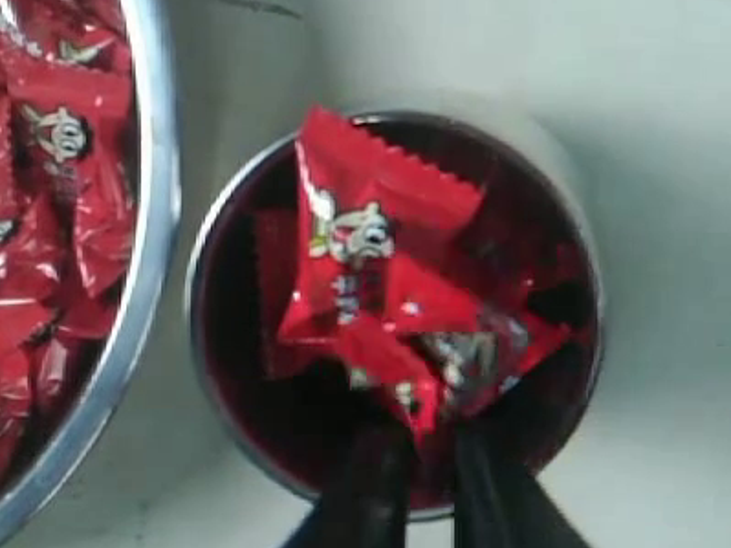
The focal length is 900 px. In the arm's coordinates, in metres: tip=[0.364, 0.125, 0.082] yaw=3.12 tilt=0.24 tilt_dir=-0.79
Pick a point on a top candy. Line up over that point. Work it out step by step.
Top candy: pixel (365, 279)
Going straight down, the gripper lands at: (498, 306)
Error right in the picture ≈ -0.012 m
Error up in the picture ≈ 0.025 m
Picture right, in the arm's axes = (cos(yaw), sin(yaw)) = (cos(3.12), sin(3.12)) = (-1.000, 0.022)
Picture up, in the arm's axes = (-sin(yaw), cos(yaw)) = (-0.022, -1.000)
Move = error right · picture right + error up · picture up = -0.012 · (-1.000, 0.022) + 0.025 · (-0.022, -1.000) = (0.011, -0.025) m
Target = tip + move = (0.364, 0.125) + (0.011, -0.025) = (0.375, 0.100) m
Distance to move = √(0.011² + (-0.025)²) = 0.027 m
Lined up already (within 0.02 m)? 0.027 ≥ 0.02, so no
